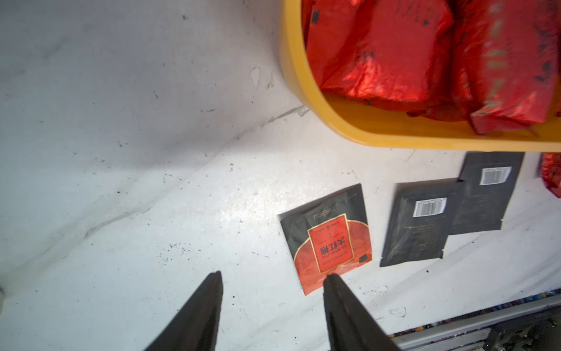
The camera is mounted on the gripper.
Tell me if the point at 433,112 is beyond 7cm from the camera. (yes/no) Answer: Yes.
How much distance separates the camera from the point at 53,197? Answer in cm. Round it. Use a full sentence. Answer: The z-distance from the camera to the point at 53,197 is 13cm.
Say how far the point at 63,33 is from the point at 338,182. Answer in cm. Round it. Tell me briefly. Answer: Straight-line distance, the point at 63,33 to the point at 338,182: 20cm.
Find the depth of the point at 184,55. Answer in cm. Round it. Use a full sentence. Answer: The distance between the camera and the point at 184,55 comes out to 12cm.
